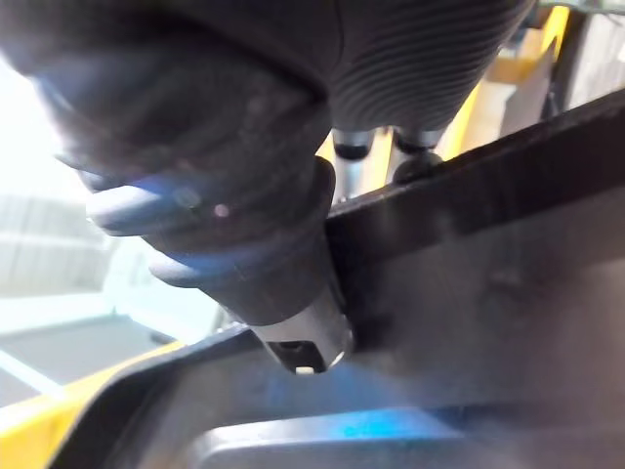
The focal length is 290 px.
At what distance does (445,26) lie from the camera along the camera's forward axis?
62 mm

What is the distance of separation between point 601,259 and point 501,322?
44mm

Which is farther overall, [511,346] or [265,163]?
[511,346]

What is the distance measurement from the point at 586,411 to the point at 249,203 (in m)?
0.14

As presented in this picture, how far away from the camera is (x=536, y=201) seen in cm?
12.2

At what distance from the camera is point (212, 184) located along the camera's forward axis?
2.45 inches

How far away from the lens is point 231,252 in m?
0.07

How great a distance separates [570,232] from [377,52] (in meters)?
0.11

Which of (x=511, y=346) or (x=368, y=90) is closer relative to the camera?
(x=368, y=90)

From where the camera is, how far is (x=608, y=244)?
0.374 ft

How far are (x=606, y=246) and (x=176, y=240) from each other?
0.16 m

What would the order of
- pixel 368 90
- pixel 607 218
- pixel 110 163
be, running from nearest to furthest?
pixel 110 163
pixel 368 90
pixel 607 218

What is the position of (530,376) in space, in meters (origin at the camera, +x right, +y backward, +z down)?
(0.089, -0.115, 0.051)

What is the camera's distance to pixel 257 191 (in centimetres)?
6.9

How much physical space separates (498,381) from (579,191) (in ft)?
0.27

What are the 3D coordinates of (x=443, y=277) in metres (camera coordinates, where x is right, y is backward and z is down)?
(0.063, -0.134, 0.014)

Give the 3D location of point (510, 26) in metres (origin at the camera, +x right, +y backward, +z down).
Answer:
(0.046, -0.065, -0.049)

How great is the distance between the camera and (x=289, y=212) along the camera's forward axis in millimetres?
78

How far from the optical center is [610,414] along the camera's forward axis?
9.9 centimetres

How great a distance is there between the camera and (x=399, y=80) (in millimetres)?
80

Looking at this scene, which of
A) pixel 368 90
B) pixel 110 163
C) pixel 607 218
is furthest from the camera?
pixel 607 218

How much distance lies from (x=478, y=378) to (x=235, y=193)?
0.399 ft

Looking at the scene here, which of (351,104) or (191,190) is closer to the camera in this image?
(191,190)
